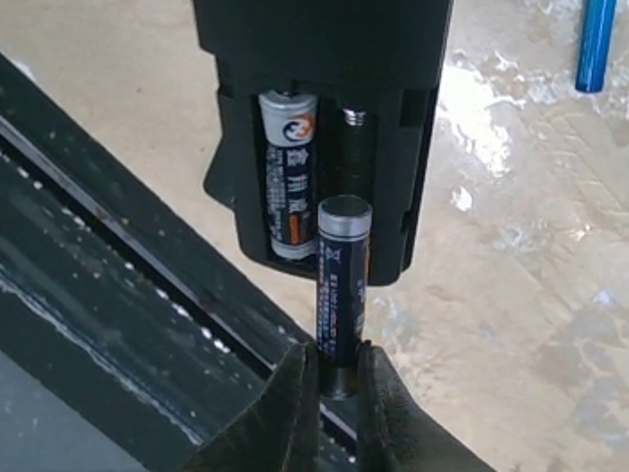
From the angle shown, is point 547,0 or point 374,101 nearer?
point 374,101

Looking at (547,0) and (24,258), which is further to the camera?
(24,258)

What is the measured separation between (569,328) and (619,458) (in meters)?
0.09

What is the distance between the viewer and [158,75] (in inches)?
12.03

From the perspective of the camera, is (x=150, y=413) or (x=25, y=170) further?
(x=150, y=413)

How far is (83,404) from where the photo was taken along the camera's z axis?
0.41 m

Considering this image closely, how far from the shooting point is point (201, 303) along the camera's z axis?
14.16 inches

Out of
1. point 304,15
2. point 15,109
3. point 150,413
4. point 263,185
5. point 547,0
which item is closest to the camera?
point 304,15

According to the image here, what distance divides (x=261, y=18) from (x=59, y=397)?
0.36 m

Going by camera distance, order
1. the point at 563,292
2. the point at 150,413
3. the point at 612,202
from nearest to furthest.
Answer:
the point at 612,202
the point at 563,292
the point at 150,413

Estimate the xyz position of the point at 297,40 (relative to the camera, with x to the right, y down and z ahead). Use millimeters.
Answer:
(-2, -29, 105)

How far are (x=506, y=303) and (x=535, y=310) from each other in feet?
0.04

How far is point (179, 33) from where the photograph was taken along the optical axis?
0.29 meters

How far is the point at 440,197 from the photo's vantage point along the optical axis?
0.30 m

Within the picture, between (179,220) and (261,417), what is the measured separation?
24.9 centimetres

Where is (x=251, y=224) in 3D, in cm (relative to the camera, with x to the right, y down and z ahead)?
(-1.3, -0.2, 14.3)

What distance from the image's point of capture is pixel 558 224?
0.955ft

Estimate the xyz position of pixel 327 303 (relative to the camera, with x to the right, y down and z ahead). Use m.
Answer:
(0.003, 0.013, 0.132)

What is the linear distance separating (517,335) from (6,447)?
0.33 meters

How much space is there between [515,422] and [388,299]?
0.309ft

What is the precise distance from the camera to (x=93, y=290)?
0.37 m

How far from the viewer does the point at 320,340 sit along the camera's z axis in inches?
5.49

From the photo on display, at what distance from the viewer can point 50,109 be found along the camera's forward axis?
12.92 inches
